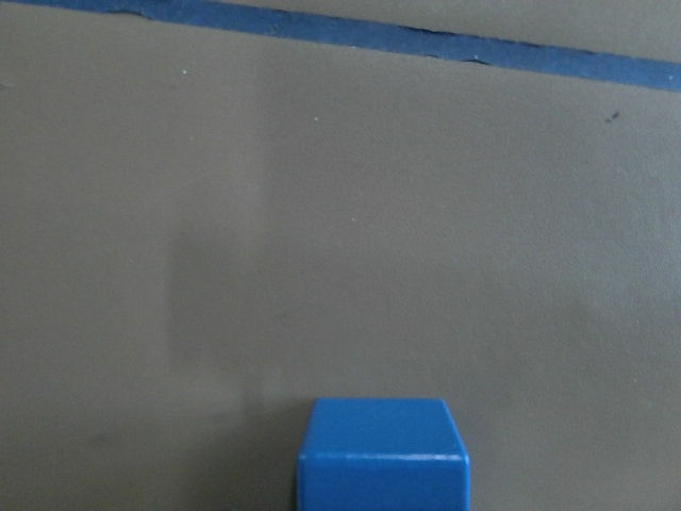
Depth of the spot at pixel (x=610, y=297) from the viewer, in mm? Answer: 185 millimetres
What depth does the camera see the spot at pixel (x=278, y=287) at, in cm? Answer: 19.1 centimetres
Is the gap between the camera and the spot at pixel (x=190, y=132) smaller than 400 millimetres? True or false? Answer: true
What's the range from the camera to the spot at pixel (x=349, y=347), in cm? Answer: 19.1 centimetres
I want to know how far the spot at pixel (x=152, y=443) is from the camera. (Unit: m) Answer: 0.197 metres
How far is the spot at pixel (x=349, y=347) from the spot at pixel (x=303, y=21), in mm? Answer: 125 millimetres
